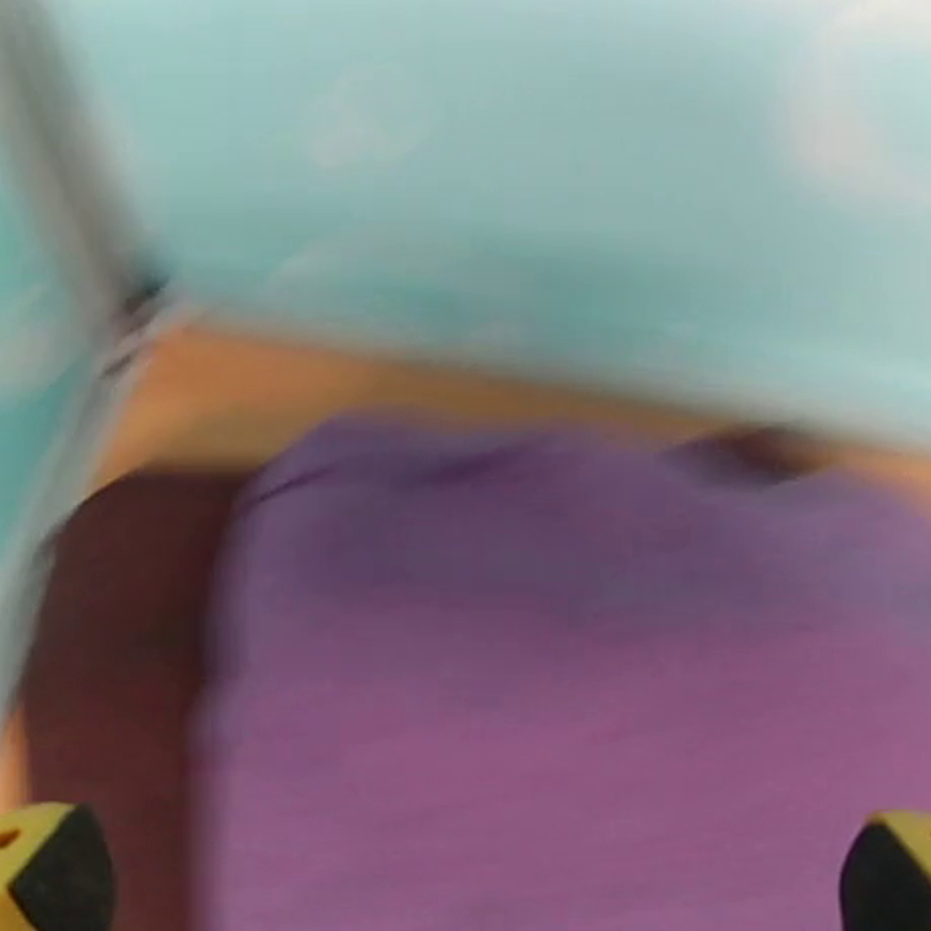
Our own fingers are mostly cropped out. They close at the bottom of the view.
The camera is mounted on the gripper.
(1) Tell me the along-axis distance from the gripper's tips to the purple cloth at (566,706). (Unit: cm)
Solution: approximately 12.0 cm
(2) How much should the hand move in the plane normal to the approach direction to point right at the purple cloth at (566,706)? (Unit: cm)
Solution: right 2.2 cm, then down 8.7 cm
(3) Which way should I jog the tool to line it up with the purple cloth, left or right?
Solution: right
